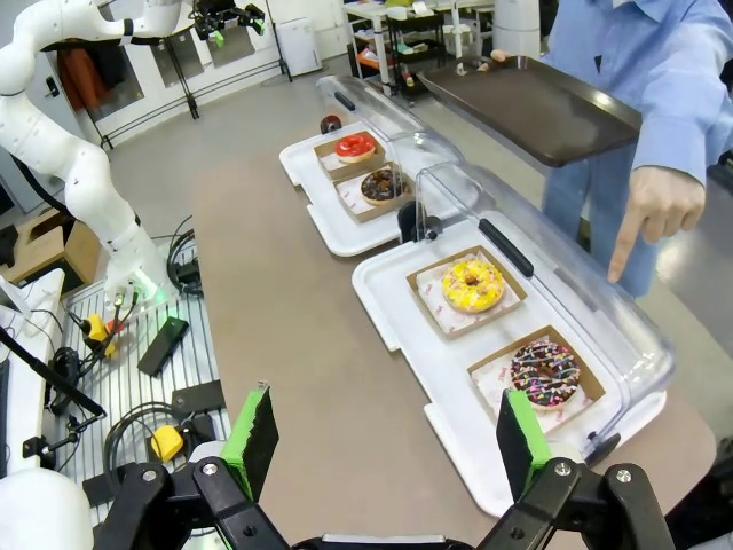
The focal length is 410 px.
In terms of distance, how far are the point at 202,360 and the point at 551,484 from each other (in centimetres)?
84.9

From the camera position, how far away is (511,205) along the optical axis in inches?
20.47

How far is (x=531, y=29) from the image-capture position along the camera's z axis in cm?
256.8

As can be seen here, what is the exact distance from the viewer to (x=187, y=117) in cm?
348.7

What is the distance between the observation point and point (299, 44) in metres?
3.41

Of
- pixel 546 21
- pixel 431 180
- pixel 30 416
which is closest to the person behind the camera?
pixel 431 180

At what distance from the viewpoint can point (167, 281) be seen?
3.206 feet

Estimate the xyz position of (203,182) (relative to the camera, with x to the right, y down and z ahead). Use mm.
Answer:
(-434, -270, 1022)

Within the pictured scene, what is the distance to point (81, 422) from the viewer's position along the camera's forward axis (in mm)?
674

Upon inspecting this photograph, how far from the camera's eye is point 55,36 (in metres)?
0.56

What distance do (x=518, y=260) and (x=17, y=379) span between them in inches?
45.74

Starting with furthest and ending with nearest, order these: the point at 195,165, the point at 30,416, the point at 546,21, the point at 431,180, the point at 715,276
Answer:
the point at 546,21, the point at 195,165, the point at 715,276, the point at 30,416, the point at 431,180

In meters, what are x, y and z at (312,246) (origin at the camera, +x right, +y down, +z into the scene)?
(-0.105, -0.072, 0.782)

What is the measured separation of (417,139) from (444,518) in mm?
567

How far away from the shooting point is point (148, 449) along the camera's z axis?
26.82 inches

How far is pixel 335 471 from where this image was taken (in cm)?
50.1

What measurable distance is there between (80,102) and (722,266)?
4832 mm

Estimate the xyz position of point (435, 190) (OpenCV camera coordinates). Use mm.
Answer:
(93, -129, 556)

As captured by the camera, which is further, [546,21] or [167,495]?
[546,21]

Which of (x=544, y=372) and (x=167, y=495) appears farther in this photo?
(x=544, y=372)

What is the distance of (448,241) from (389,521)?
457mm

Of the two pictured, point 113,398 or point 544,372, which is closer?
point 544,372

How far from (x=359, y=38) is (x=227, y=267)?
3.06 metres
